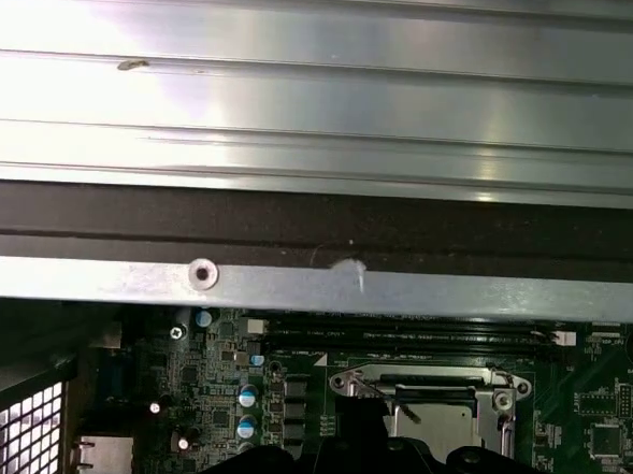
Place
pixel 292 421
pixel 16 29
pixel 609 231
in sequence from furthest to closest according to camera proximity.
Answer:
pixel 16 29 → pixel 292 421 → pixel 609 231

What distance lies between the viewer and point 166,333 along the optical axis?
0.214 metres

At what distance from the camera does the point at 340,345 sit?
212 mm

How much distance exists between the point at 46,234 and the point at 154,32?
8.85 inches

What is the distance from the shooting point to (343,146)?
260mm

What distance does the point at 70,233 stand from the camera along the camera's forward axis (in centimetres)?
6.7

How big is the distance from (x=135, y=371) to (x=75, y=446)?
0.040 meters

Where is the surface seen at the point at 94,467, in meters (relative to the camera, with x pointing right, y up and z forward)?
(-0.095, -0.098, 0.182)

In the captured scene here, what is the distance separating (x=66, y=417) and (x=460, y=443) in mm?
178

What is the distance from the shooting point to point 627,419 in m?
0.213

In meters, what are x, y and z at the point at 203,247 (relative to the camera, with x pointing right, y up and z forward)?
(-0.018, -0.002, 0.067)

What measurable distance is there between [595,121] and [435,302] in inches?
10.12

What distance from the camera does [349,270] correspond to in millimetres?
67

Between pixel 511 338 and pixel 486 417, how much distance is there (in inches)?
1.62

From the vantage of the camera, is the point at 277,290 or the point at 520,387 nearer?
the point at 277,290

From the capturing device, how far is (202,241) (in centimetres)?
6.7

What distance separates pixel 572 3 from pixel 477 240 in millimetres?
264

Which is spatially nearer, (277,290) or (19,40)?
(277,290)

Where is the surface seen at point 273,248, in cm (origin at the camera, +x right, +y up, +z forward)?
(-0.7, -0.2, 6.7)

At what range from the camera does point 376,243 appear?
2.62 inches

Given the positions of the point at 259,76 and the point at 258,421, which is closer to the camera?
the point at 258,421

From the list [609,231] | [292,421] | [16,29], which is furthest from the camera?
[16,29]

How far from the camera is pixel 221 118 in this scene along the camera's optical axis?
10.10 inches
